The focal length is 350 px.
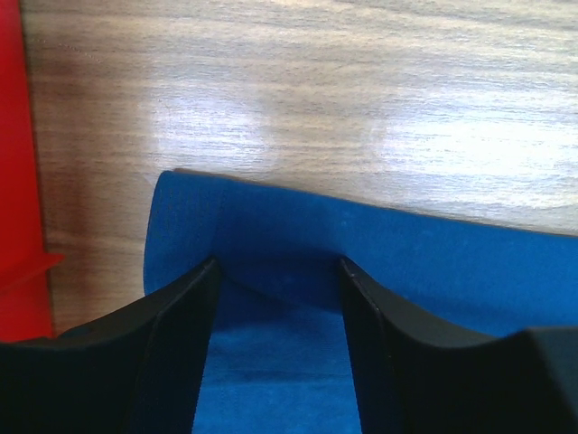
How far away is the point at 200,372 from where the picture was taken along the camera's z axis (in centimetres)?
11.9

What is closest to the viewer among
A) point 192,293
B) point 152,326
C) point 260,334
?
point 152,326

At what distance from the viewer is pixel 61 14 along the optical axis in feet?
0.423

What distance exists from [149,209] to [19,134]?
53mm

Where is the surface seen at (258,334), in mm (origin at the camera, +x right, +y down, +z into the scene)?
(-15, 50, 157)

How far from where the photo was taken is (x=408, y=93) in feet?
0.445

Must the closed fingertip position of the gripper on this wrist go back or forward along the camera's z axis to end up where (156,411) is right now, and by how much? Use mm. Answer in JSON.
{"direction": "back", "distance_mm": 67}

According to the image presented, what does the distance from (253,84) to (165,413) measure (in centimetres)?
11.3

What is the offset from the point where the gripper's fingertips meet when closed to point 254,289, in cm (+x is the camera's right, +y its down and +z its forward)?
(-1.0, 1.1, 0.4)

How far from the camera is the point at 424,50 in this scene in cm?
13.2

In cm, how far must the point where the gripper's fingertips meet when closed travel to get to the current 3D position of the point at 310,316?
2.8

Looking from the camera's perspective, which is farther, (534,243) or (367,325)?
(534,243)

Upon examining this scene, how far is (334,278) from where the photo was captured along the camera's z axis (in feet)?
0.497

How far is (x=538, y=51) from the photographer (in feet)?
0.431

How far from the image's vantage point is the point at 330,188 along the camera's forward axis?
146 millimetres

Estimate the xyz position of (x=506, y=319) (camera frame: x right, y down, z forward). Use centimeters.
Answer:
(9.6, 4.4, 15.6)

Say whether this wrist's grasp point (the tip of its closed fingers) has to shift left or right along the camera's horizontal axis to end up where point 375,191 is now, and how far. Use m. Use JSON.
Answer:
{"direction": "right", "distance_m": 0.041}

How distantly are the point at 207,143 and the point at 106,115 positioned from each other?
4.1 centimetres

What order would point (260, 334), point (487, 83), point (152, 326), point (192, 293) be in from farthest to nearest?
point (260, 334)
point (487, 83)
point (192, 293)
point (152, 326)

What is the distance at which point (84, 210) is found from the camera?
0.488 ft

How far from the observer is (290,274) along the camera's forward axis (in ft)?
0.495

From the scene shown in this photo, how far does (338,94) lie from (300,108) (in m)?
0.016

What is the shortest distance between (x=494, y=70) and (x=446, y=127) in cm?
2.7

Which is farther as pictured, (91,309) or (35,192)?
(91,309)

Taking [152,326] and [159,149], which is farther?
[159,149]

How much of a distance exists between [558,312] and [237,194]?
0.490ft

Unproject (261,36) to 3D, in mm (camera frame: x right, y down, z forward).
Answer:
(-11, -69, 131)
